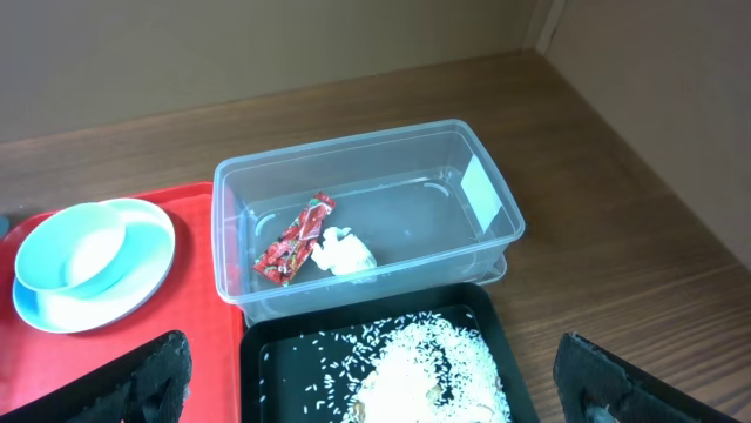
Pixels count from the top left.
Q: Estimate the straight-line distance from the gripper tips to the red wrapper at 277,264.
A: Around 381 mm.
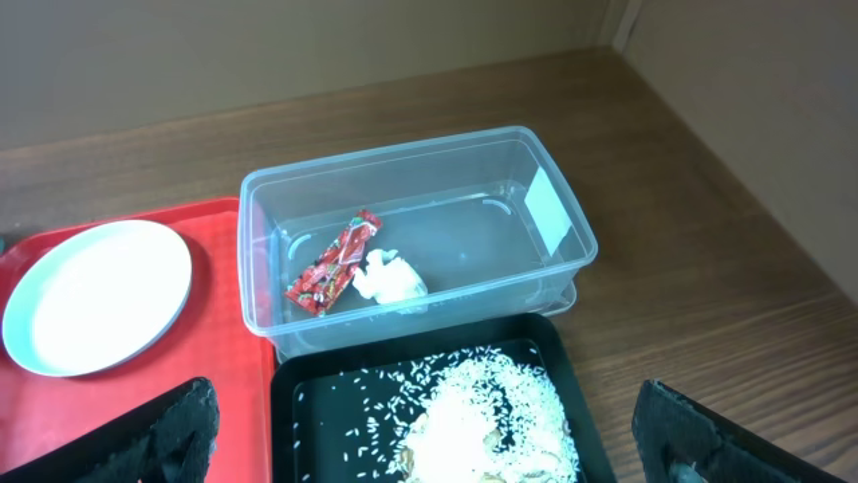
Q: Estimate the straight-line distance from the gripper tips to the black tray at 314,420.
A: Around 347 mm.
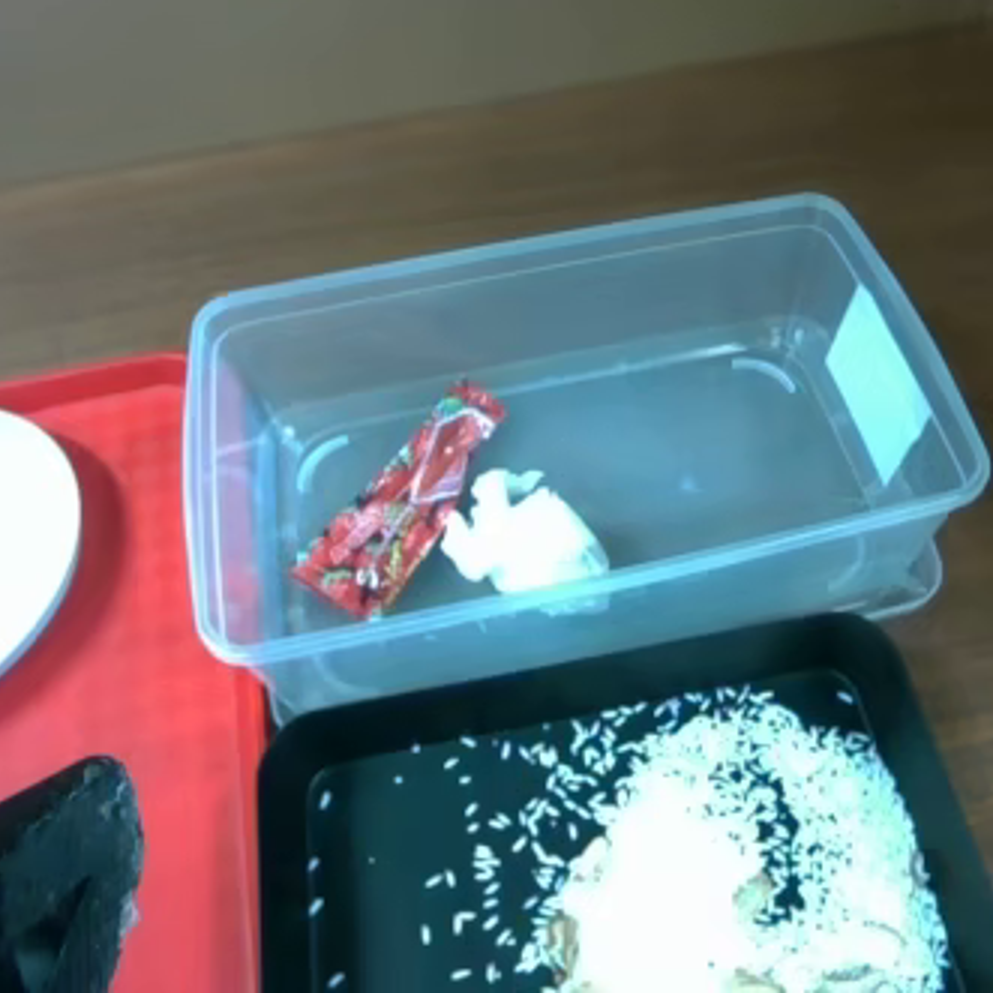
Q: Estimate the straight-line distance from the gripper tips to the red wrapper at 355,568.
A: Around 379 mm.
